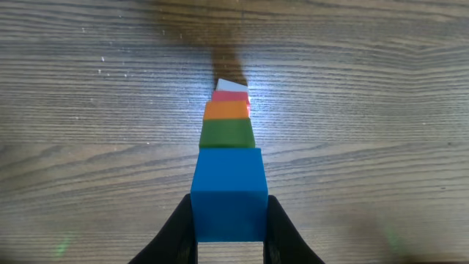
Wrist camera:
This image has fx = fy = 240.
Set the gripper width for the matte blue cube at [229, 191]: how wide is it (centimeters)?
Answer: 2.5 centimeters
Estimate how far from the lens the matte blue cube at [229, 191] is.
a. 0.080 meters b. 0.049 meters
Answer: a
